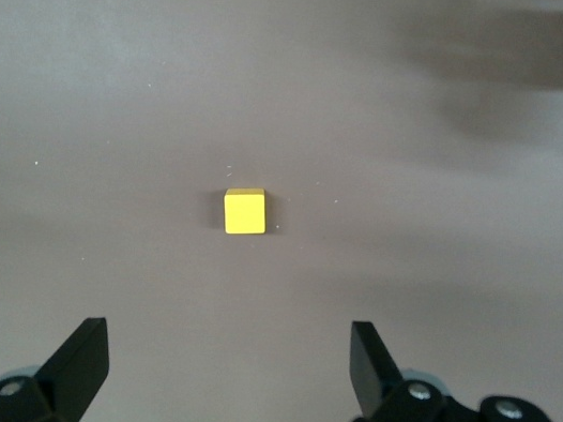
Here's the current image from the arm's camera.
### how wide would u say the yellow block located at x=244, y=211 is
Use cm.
5.2 cm

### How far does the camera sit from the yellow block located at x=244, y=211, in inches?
20.5 in

